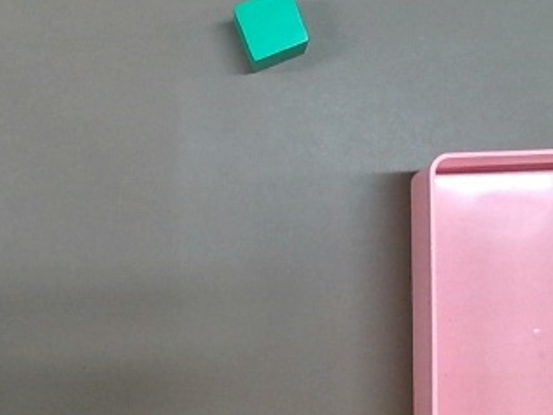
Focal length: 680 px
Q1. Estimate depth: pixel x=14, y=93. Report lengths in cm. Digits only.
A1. 61.4

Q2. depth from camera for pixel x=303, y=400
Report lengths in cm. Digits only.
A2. 62.7

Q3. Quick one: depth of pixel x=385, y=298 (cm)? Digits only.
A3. 62.9

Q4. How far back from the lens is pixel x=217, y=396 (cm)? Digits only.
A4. 62.4

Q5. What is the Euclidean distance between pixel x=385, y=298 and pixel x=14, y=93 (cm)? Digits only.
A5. 39.0

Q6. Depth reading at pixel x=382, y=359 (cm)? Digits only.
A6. 63.0

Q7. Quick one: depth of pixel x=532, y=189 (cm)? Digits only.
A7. 63.2

